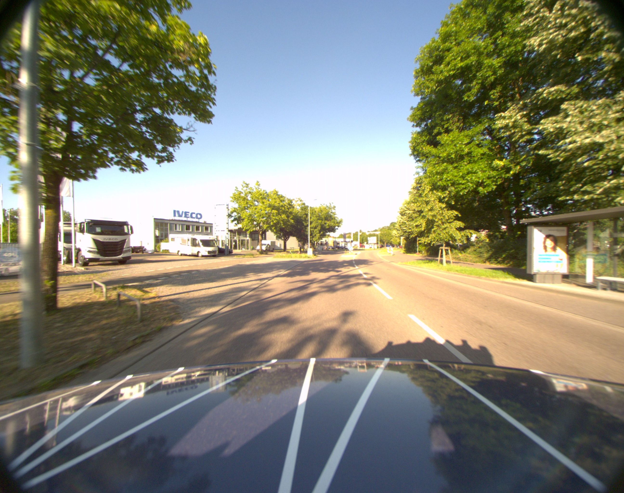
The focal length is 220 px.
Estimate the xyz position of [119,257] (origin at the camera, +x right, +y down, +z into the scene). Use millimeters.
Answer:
(-14150, 649, 15964)

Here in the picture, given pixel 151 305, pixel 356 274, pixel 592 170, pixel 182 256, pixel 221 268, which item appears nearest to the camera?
pixel 151 305

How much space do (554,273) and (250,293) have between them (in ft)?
37.2

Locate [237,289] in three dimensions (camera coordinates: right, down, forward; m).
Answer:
(-2.92, 1.59, 8.51)

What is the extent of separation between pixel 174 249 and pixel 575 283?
3515cm

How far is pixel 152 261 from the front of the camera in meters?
19.7

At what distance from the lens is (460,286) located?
30.6 feet

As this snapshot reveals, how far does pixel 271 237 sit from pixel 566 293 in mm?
56978

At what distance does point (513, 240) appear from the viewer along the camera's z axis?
1578 centimetres

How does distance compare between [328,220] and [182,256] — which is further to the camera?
[328,220]

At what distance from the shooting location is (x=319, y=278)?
11426mm

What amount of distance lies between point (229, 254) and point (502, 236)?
31.5 meters

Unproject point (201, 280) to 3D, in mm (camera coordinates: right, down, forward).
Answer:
(-5380, 1494, 10549)

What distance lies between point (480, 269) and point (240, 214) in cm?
3302

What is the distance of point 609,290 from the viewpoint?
6997 mm

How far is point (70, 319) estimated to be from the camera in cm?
467

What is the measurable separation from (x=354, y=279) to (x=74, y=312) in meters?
9.39

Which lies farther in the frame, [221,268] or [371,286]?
[221,268]

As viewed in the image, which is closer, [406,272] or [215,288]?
[215,288]

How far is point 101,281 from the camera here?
10.0 meters

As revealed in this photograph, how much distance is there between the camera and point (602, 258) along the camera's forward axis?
10.9 m

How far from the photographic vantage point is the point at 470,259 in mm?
18586

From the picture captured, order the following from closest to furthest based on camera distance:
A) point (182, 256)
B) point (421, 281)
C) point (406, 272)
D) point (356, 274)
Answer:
point (421, 281) → point (356, 274) → point (406, 272) → point (182, 256)
